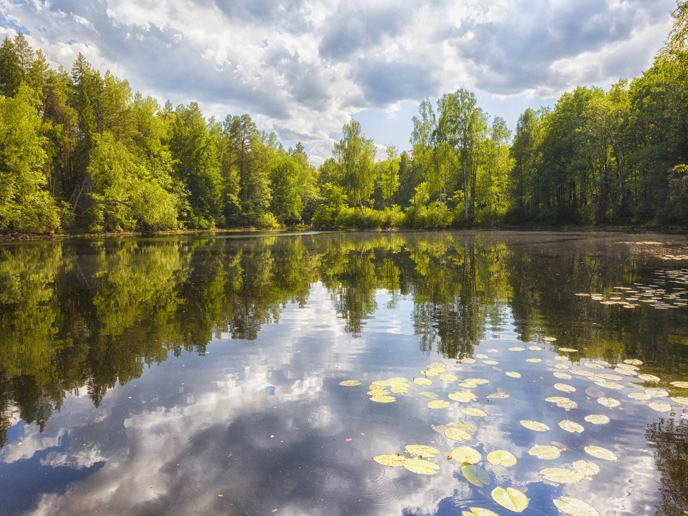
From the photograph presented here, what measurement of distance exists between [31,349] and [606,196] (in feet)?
157

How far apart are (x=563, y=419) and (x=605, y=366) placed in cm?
176

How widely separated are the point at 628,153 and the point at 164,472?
46257 millimetres

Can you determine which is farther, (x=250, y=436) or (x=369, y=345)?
(x=369, y=345)

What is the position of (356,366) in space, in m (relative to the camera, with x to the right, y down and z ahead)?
(0.15, 1.42, 4.77)

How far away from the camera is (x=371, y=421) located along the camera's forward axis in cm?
340

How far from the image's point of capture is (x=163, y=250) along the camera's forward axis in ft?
72.5

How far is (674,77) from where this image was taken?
26.2m

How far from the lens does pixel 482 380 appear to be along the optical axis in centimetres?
427

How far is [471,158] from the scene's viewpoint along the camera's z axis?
4723 centimetres

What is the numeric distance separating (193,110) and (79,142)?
26.0m

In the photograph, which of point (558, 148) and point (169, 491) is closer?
point (169, 491)

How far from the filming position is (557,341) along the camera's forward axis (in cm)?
570

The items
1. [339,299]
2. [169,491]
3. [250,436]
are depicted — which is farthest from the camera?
[339,299]

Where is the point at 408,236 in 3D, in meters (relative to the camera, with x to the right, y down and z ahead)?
(6.21, -2.06, 35.72)

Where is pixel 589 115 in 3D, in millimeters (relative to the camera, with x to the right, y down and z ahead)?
(25771, -15059, 39565)

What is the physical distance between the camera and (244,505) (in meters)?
2.35

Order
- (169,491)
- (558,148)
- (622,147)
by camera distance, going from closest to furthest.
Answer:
(169,491) → (622,147) → (558,148)

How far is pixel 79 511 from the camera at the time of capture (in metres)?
2.31

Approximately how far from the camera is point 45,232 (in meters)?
32.8

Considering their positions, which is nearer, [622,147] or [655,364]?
[655,364]

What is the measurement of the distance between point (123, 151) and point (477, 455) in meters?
44.9

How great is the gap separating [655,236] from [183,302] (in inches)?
1331
